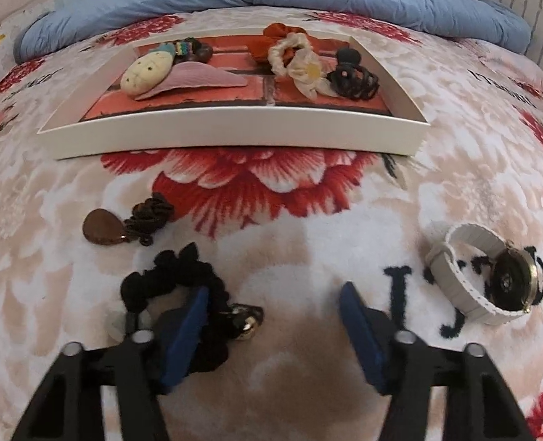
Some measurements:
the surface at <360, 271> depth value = 132 millimeters.
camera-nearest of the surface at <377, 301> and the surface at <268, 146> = The surface at <377, 301>.
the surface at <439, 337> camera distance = 106 millimeters.
